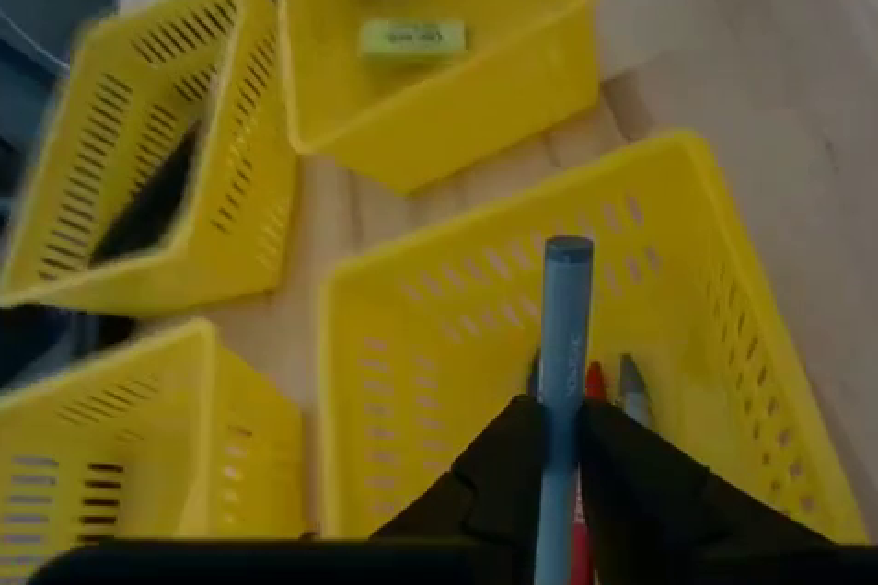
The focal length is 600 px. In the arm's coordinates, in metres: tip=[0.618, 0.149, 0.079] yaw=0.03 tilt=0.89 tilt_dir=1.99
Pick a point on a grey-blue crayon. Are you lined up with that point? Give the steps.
Grey-blue crayon: pixel (564, 367)
Where the gripper would land, going straight down: (664, 498)
Gap right in the image ≈ 0.003 m
Gap up in the image ≈ 0.008 m
Image right, in the arm's axes = (cos(yaw), sin(yaw)) = (cos(0.03), sin(0.03)) = (1.000, 0.030)
Image up, in the arm's axes = (-sin(yaw), cos(yaw)) = (-0.030, 1.000)
Move = gap right × image right + gap up × image up = 0.003 × (1.000, 0.030) + 0.008 × (-0.030, 1.000) = (0.003, 0.008) m
New position = tip + move = (0.618, 0.149) + (0.003, 0.008) = (0.621, 0.157) m
Length of the move = √(0.003² + 0.008²) = 0.009 m
Lined up (within 0.02 m)? 0.009 < 0.02, so yes
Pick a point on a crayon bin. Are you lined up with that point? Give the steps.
Crayon bin: pixel (761, 389)
Where the gripper would land, going straight down: (664, 498)
Gap right in the image ≈ 0.032 m
Gap up in the image ≈ 0.016 m
Image right, in the arm's axes = (cos(yaw), sin(yaw)) = (cos(0.03), sin(0.03)) = (1.000, 0.030)
Image up, in the arm's axes = (-sin(yaw), cos(yaw)) = (-0.030, 1.000)
Move = gap right × image right + gap up × image up = 0.032 × (1.000, 0.030) + 0.016 × (-0.030, 1.000) = (0.032, 0.017) m
New position = tip + move = (0.618, 0.149) + (0.032, 0.017) = (0.650, 0.166) m
Length of the move = √(0.032² + 0.017²) = 0.036 m
Lined up (within 0.02 m)? 0.036 ≥ 0.02, so no
